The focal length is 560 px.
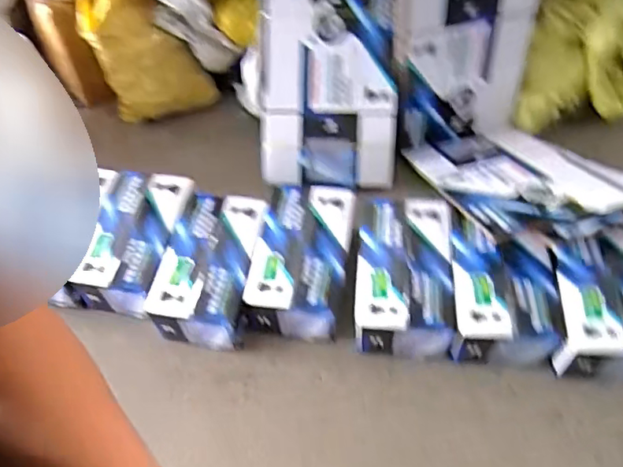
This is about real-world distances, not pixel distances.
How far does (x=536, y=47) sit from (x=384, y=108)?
560 millimetres

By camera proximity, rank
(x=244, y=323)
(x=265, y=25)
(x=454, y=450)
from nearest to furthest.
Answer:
(x=454, y=450)
(x=244, y=323)
(x=265, y=25)

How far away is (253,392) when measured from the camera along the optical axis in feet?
4.719

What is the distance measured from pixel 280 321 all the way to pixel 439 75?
35.71 inches

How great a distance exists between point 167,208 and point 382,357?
2.387 ft

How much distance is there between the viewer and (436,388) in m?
1.400

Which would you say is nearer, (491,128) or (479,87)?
(479,87)

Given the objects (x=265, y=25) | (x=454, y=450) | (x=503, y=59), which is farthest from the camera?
(x=503, y=59)

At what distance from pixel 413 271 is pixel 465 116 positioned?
2.313 feet

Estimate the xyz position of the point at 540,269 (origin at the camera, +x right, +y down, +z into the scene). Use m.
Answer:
(0.590, 0.096, 1.449)

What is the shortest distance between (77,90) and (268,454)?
1458 millimetres

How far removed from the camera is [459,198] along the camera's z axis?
160.8 centimetres

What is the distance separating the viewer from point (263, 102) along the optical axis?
1749 millimetres

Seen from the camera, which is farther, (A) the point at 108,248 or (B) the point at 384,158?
(B) the point at 384,158

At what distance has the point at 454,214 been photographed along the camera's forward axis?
1530mm

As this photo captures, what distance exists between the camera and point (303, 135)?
5.779 ft

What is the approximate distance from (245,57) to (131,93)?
39.7 cm

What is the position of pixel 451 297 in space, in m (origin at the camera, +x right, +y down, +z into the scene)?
(0.358, 0.165, 1.428)

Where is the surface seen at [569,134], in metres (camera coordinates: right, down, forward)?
(0.949, -0.363, 2.105)

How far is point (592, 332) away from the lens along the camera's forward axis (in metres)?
1.307

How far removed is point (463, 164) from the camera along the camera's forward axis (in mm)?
1789

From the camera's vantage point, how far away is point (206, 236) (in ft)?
5.003
